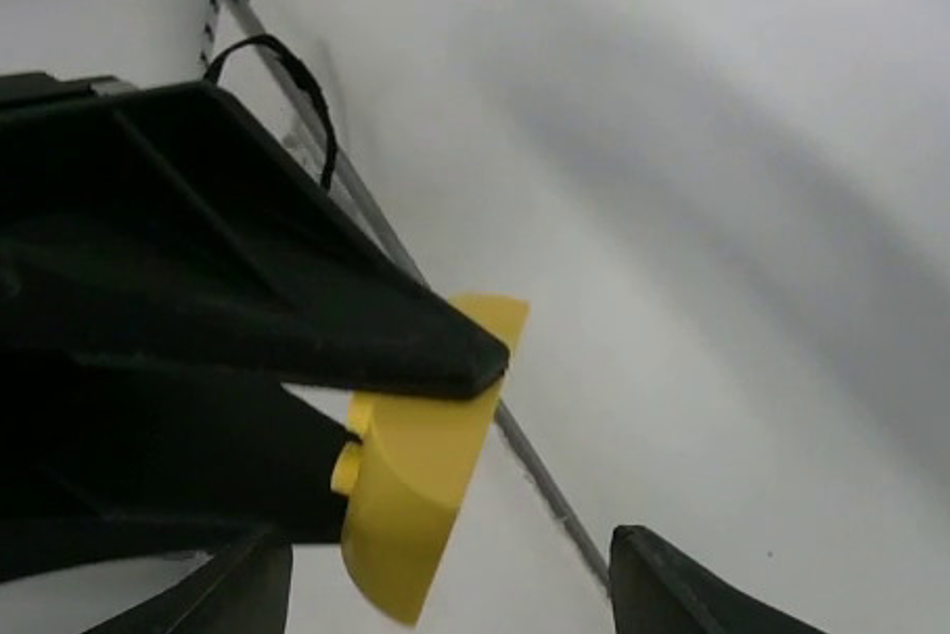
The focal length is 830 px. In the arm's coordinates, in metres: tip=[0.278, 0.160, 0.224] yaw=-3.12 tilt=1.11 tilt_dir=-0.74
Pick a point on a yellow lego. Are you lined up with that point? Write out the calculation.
Yellow lego: pixel (417, 484)
Going straight down, the gripper lands at: (447, 546)
Offset right in the image: about 0.015 m (measured parallel to the ground, though from here the point appears left of the landing spot)
Offset up in the image: about 0.017 m
Image right, in the arm's axes = (cos(yaw), sin(yaw)) = (cos(-3.12), sin(-3.12)) = (-1.000, -0.022)
Image up, in the arm's axes = (-sin(yaw), cos(yaw)) = (0.022, -1.000)
Move = offset right * image right + offset up * image up = 0.015 * (-1.000, -0.022) + 0.017 * (0.022, -1.000) = (-0.015, -0.017) m
Target = tip + move = (0.278, 0.160) + (-0.015, -0.017) = (0.263, 0.143) m
Distance to move = sqrt((-0.015)^2 + (-0.017)^2) = 0.023 m
Lined up (within 0.02 m)? 0.023 >= 0.02, so no
